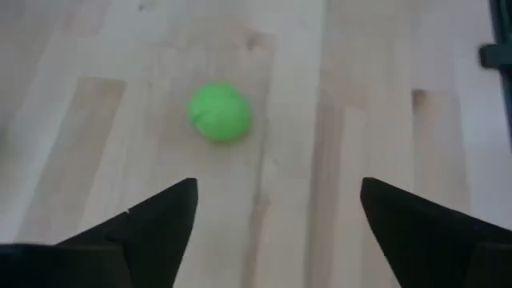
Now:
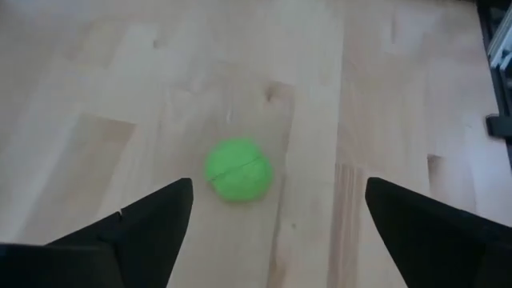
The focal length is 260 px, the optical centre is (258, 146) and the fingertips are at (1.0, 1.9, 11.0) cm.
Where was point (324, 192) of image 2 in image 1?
[305, 131]
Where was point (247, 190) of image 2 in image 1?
[228, 131]
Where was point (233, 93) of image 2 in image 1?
[215, 46]
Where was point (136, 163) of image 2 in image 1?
[129, 115]
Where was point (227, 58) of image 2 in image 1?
[209, 14]
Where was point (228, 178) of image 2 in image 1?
[207, 116]
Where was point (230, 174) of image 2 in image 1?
[208, 113]
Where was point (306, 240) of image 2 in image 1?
[288, 174]
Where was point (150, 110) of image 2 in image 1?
[139, 67]
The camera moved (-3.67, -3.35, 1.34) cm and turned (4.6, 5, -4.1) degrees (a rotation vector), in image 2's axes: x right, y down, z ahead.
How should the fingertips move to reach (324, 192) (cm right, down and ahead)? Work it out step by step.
Same point in image 1: (305, 131)
Lens distortion: small
Corrected for the turn = (305, 131) rotated by (-4.6, -5, 4.1) degrees = (282, 154)
Disparity in x = 282 - 324 = -42 px
Pixels from centre = 282 - 258 = 24 px
Depth = (focal length · move right - pixels from centre · move ahead) / disparity = (260 · (-3.67) - 24 · 1.34) / (-42) = (-954.2 - 32.16) / (-42) = -986.36 / (-42) = 23.5 cm
Right of the camera = (x - centre x) · depth / focal length = (324 - 258) · 23.5 / 260 = 6.0 cm
Down from the camera = (y - centre y) · depth / focal length = (192 - 146) · 23.5 / 260 = 4.2 cm
Offset = (right, down, depth) - fingertips = (6.0, 4.2, 23.5) - (1.0, 1.9, 11.0) = (5.0, 2.3, 12.5) cm
Between the fingers? no
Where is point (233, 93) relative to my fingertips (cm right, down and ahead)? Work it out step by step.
Same point in image 1: (215, 46)
Lens distortion: small
Corrected for the turn = (215, 46) rotated by (-4.6, -5, 4.1) degrees = (199, 64)
Disparity in x = 199 - 233 = -34 px
Pixels from centre = 199 - 258 = -59 px
Depth = (focal length · move right - pixels from centre · move ahead) / disparity = (260 · (-3.67) - (-59) · 1.34) / (-34) = (-954.2 - (-79.06)) / (-34) = -875.14 / (-34) = 25.7 cm
Right of the camera = (x - centre x) · depth / focal length = (233 - 258) · 25.7 / 260 = -2.5 cm
Down from the camera = (y - centre y) · depth / focal length = (93 - 146) · 25.7 / 260 = -5.2 cm
Offset = (right, down, depth) - fingertips = (-2.5, -5.2, 25.7) - (1.0, 1.9, 11.0) = (-3.5, -7.1, 14.7) cm
Between the fingers? no
